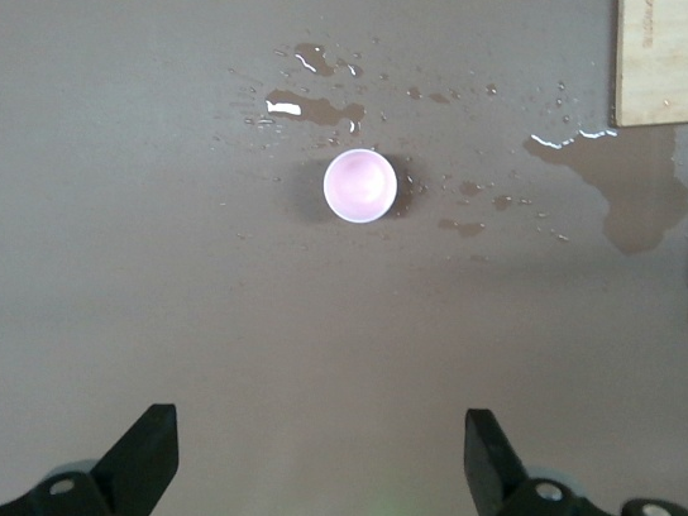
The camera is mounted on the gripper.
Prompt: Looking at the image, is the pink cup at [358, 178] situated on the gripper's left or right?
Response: That's right.

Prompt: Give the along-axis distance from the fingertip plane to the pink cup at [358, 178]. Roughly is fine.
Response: I'd say 37cm.

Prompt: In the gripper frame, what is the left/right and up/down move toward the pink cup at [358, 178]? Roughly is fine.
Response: Shift 2cm right and 11cm up.

